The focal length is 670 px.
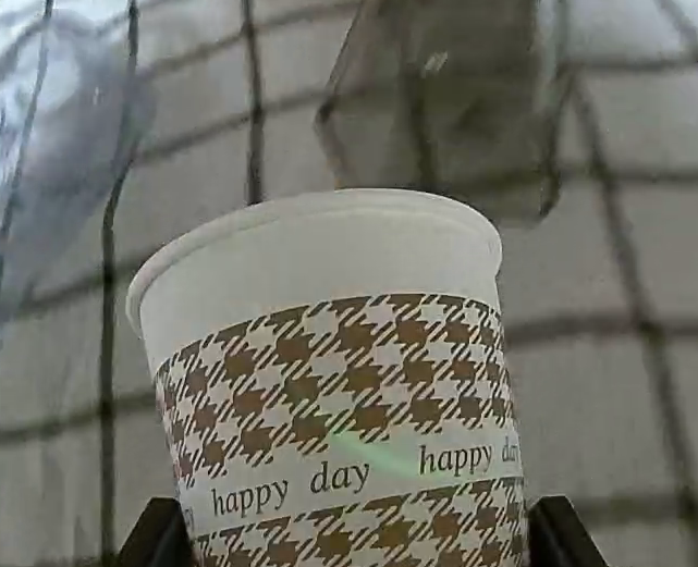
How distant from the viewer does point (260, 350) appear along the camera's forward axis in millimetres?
93

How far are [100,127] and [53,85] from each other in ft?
0.17

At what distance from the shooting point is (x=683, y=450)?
0.547ft

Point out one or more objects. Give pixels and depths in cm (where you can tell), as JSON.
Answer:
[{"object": "white paper cup", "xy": [349, 506], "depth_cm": 8.6}, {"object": "grey clear cup", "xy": [457, 71]}]

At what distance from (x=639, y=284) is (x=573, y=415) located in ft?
0.15

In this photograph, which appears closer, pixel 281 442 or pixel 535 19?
pixel 281 442

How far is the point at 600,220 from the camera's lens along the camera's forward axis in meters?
0.20

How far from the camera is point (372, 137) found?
0.769 ft

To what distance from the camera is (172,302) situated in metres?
0.10

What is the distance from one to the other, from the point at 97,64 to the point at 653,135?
9.85 inches

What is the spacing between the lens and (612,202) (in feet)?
0.67

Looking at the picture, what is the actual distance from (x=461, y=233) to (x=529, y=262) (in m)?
0.11

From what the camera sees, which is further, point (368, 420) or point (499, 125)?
point (499, 125)

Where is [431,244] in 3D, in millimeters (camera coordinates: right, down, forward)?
(12, -6, 99)

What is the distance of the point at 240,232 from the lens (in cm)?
9.7

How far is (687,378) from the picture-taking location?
0.17 metres

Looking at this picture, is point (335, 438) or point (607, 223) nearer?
point (335, 438)

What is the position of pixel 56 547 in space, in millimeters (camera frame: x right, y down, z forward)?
(-104, 92, 206)
